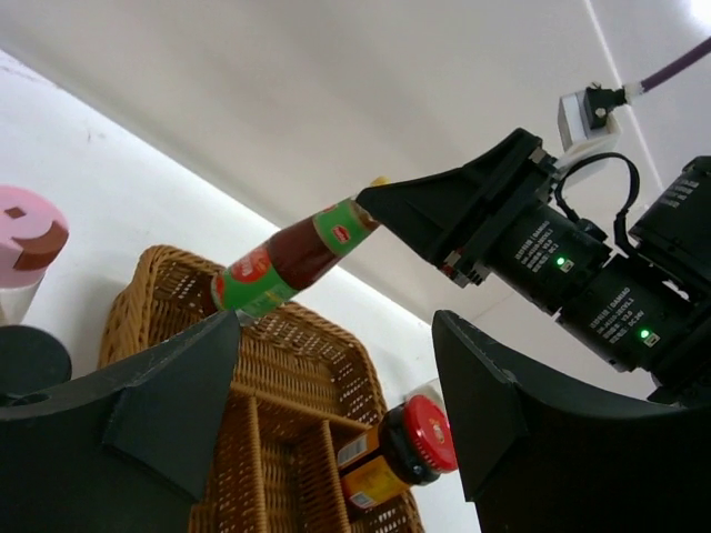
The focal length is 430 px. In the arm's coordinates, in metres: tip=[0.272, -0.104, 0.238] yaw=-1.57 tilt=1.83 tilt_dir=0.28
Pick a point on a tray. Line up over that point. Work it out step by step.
Tray: at (274, 441)
Going straight down, the gripper lands: below the picture
Offset right in the picture: about 0.132 m
Offset up in the picture: about 0.153 m
Picture right, in the arm's axes = (cos(yaw), sin(yaw)) = (cos(-1.57), sin(-1.57)) = (0.001, -1.000)
Picture up, in the arm's axes = (-sin(yaw), cos(yaw)) = (1.000, 0.001)
Move = offset right * picture right + offset up * picture up = 0.132 * (0.001, -1.000) + 0.153 * (1.000, 0.001) = (0.153, -0.132) m
New position = tip + move = (0.272, -0.104) + (0.153, -0.132) = (0.425, -0.236) m
Length of the move = sqrt(0.153^2 + (-0.132)^2) = 0.202 m
Lined up before moving (within 0.02 m)? 0.202 >= 0.02, so no
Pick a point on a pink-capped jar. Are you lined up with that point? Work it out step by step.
Pink-capped jar: at (33, 227)
Going straight down, the gripper lands: below the picture
Offset right in the picture: about -0.111 m
Offset up in the picture: about 0.090 m
Picture right, in the arm's axes = (cos(yaw), sin(yaw)) = (cos(-1.57), sin(-1.57)) = (0.001, -1.000)
Picture up, in the arm's axes = (-sin(yaw), cos(yaw)) = (1.000, 0.001)
Move = offset right * picture right + offset up * picture up = -0.111 * (0.001, -1.000) + 0.090 * (1.000, 0.001) = (0.090, 0.111) m
New position = tip + move = (0.272, -0.104) + (0.090, 0.111) = (0.362, 0.007) m
Length of the move = sqrt(0.090^2 + 0.111^2) = 0.143 m
Lined up (within 0.02 m)? 0.143 >= 0.02, so no
